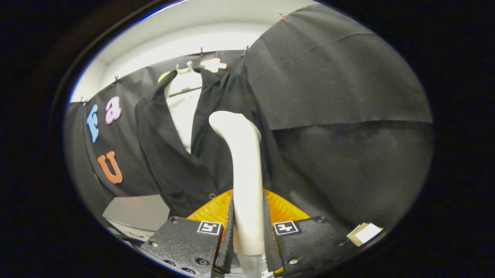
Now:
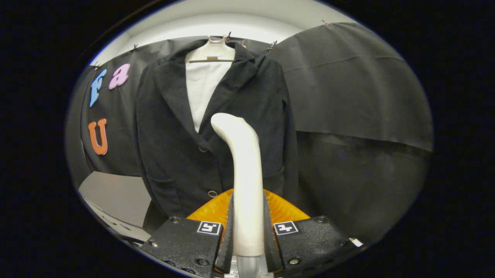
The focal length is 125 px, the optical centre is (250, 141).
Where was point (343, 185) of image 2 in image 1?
[338, 171]
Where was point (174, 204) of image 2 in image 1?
[186, 209]
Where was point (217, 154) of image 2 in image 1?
[208, 165]
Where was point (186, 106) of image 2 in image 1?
[176, 135]
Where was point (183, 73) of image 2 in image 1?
[167, 109]
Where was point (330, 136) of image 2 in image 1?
[313, 127]
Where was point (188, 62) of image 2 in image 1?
[168, 97]
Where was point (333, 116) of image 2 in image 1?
[310, 109]
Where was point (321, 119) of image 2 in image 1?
[301, 114]
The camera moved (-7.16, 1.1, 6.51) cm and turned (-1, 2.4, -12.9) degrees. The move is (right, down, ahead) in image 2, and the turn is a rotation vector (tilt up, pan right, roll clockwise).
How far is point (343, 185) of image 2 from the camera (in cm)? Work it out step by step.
Match in image 1: (338, 171)
Lens distortion: too large to triangulate
Estimated depth ≈ 39.5 cm
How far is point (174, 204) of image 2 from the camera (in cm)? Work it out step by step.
Match in image 1: (186, 209)
Lens distortion: too large to triangulate
Estimated depth ≈ 22.8 cm
